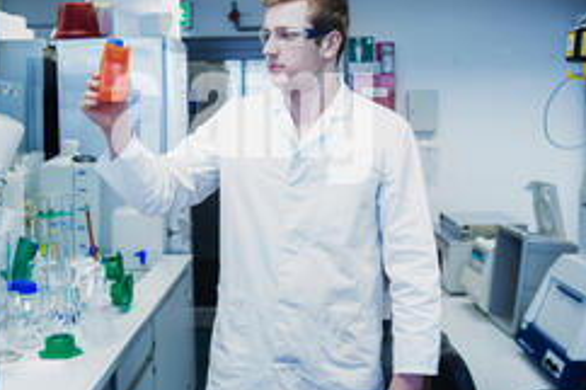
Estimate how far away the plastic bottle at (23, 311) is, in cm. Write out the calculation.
Edge pixels: (21, 279), (23, 353)
Real size ≈ 18.4 cm
Size in the image = √((23 - 21)² + (353 - 279)²) = 74 px
Focal length ≈ 620 px
Distance from the camera = focal length × real size / size in the image = 620 × 18.4 / 74 = 154.2 cm
